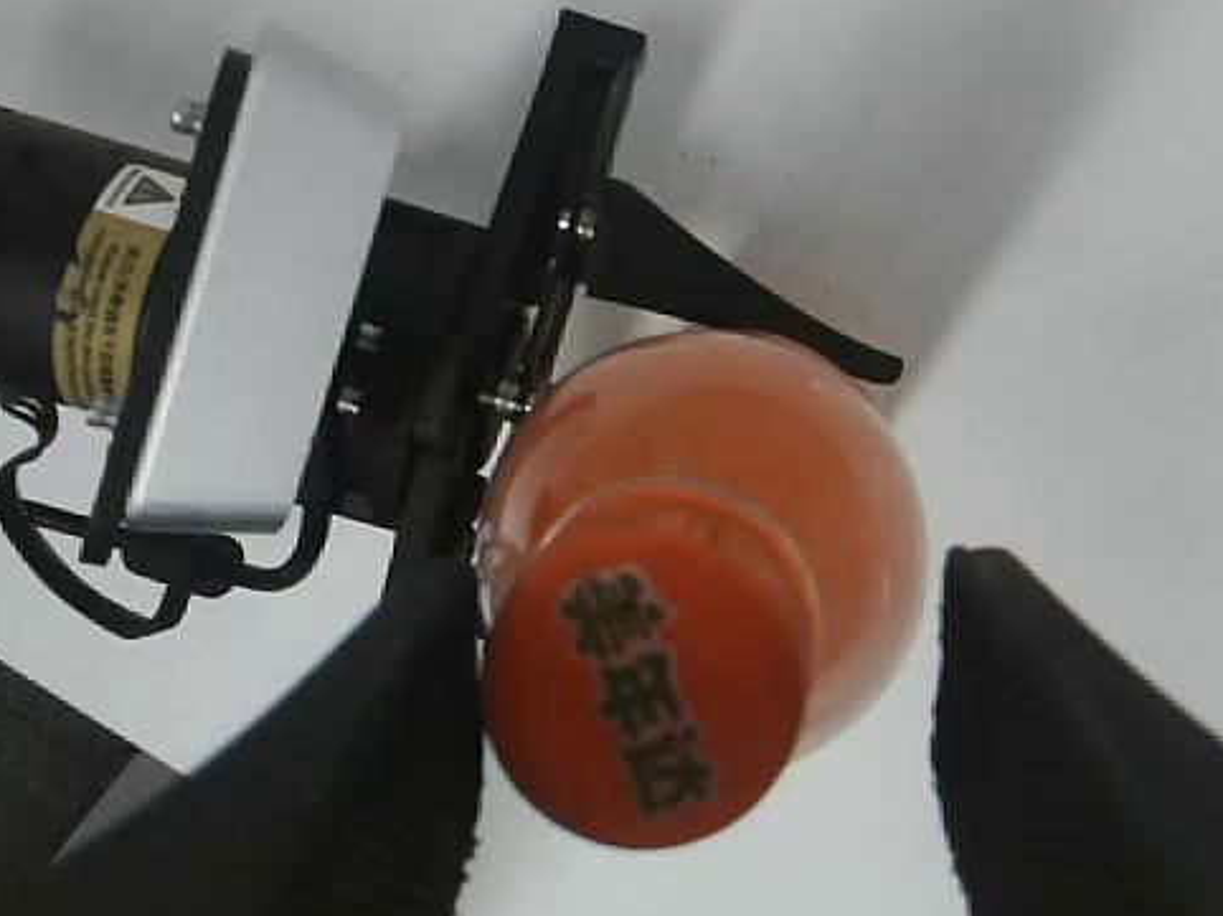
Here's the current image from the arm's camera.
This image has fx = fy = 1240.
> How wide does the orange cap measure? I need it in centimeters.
2.8 cm
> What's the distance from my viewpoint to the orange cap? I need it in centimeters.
10.9 cm
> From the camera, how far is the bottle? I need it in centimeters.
11.0 cm
